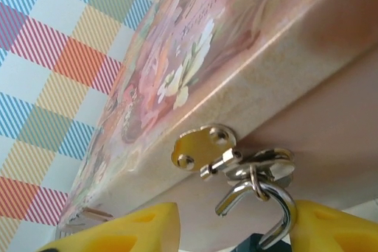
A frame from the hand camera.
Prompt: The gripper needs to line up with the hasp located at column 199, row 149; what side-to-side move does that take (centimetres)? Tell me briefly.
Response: 0.9 centimeters left, roughly.

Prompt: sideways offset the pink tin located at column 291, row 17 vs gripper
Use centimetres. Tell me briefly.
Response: Close to 0.9 centimeters right.

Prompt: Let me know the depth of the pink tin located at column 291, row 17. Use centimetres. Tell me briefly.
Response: Roughly 5.0 centimeters from the viewpoint.

